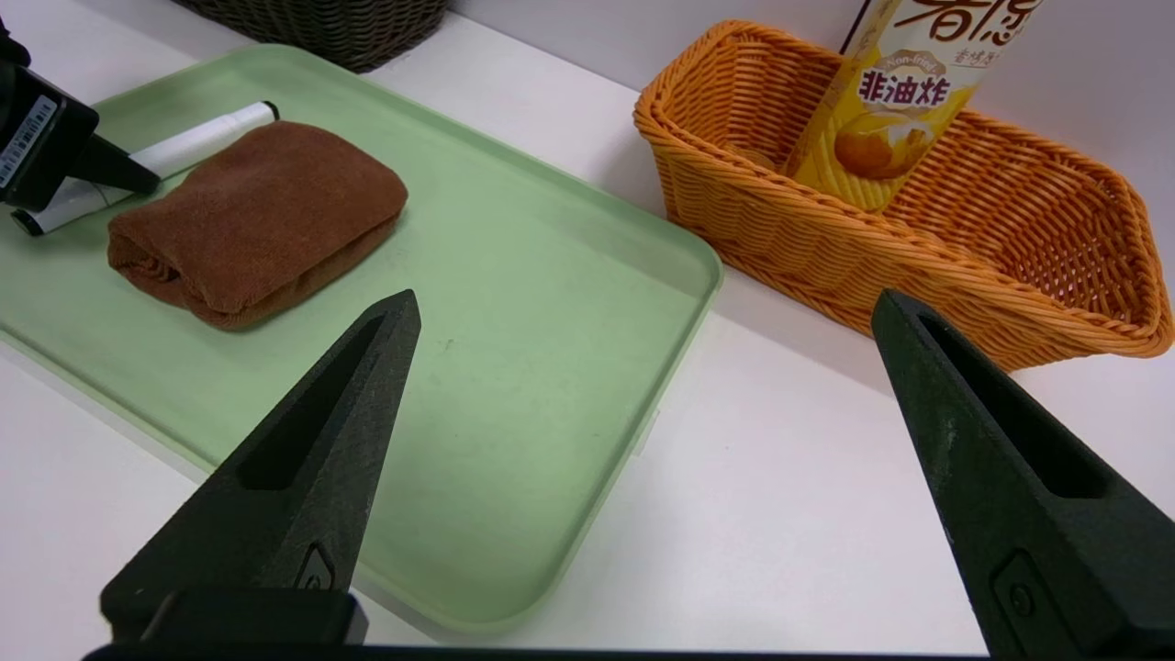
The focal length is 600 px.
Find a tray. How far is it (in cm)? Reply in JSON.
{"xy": [565, 285], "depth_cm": 34.8}
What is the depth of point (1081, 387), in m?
0.38
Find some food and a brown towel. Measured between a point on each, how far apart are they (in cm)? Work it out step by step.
Food: at (928, 47), depth ≈ 28.2 cm
Brown towel: at (279, 214), depth ≈ 27.5 cm
Gap across the image ≈ 31.6 cm
Depth gap = 28.2 − 27.5 = 0.7 cm
Straight-line distance = √(gap across the image² + depth gap²) = √(31.6² + 0.7²) = 31.6 cm
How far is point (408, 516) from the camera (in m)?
0.25
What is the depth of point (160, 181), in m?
0.34
